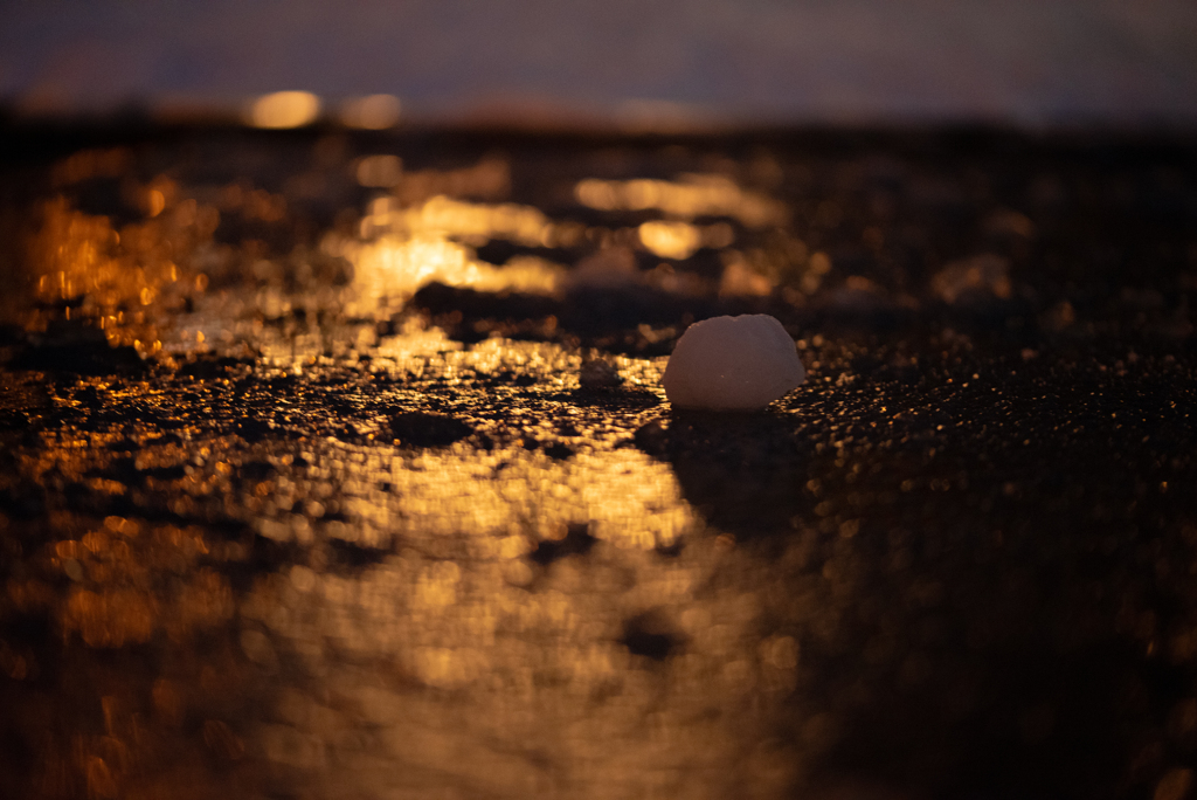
The true length of the melting ice piece, not its pixel size, is 2.9 cm.
